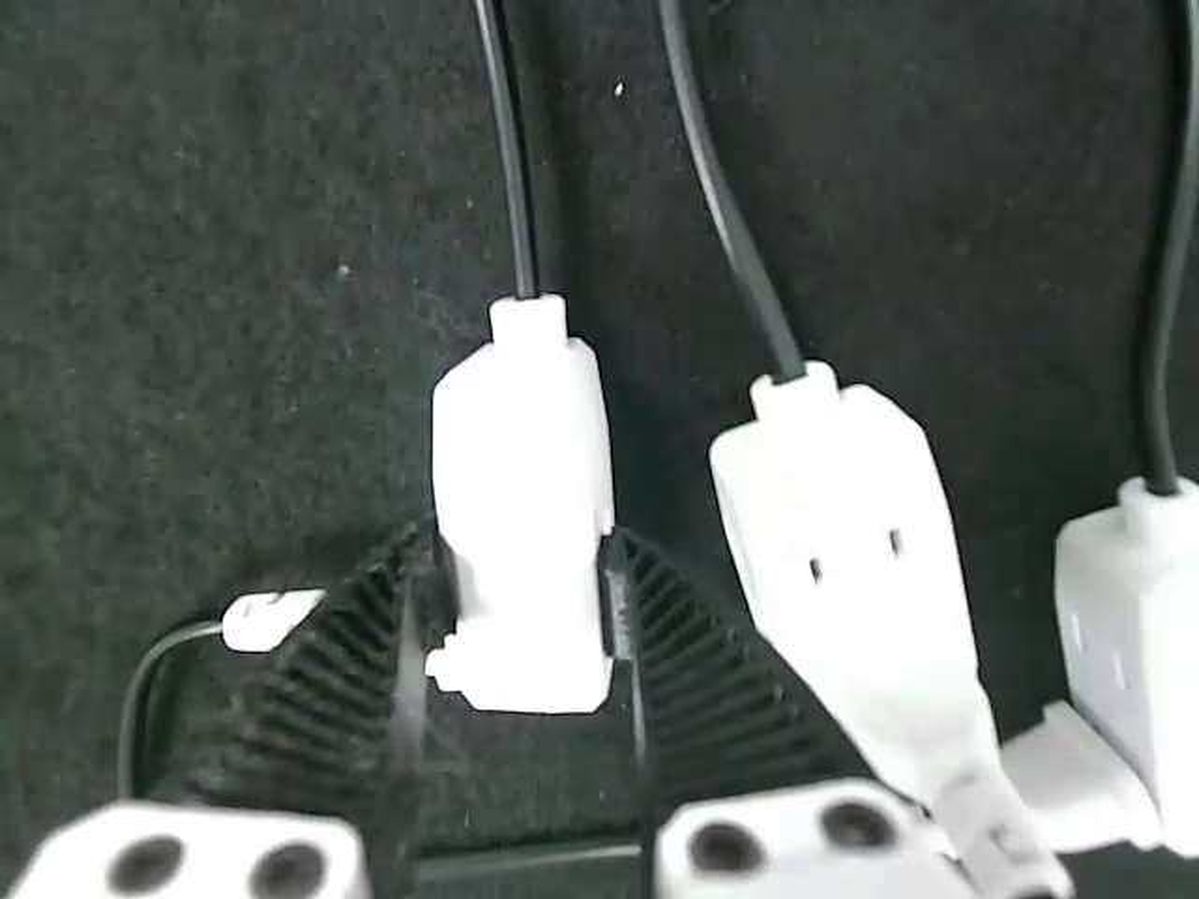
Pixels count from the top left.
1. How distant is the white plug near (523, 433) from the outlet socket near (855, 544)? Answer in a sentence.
They're about 48 mm apart.
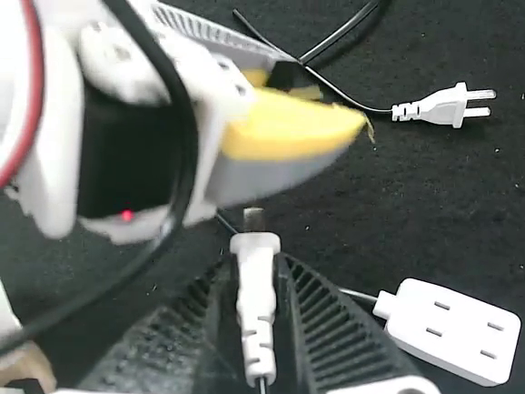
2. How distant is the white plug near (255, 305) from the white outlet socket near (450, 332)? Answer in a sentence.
They're about 94 mm apart.
